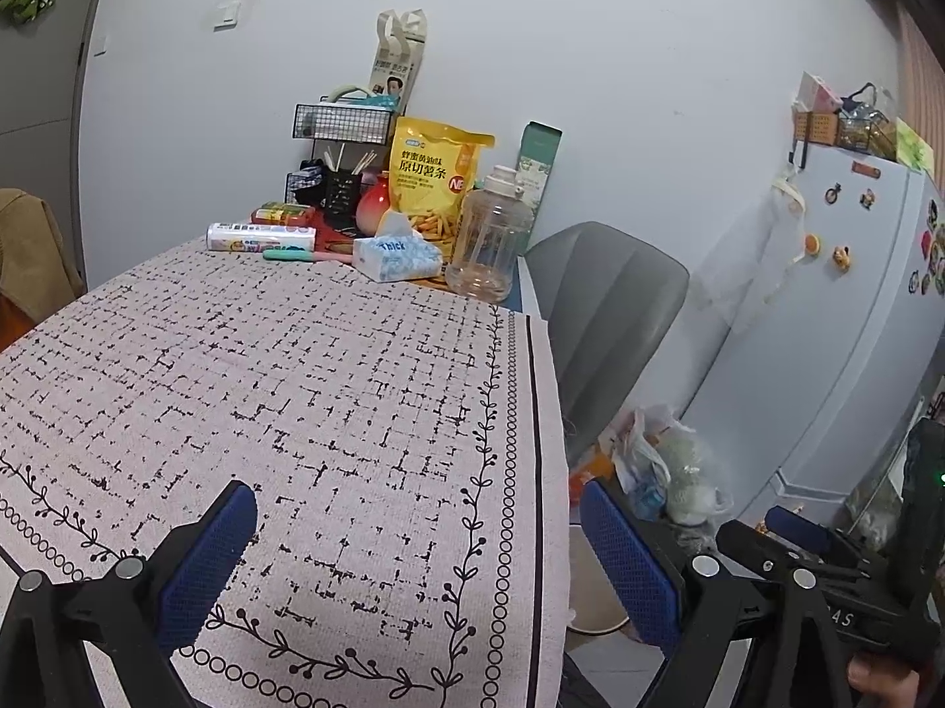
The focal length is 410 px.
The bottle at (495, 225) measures 113 millimetres across.
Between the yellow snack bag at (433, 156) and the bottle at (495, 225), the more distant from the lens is the yellow snack bag.
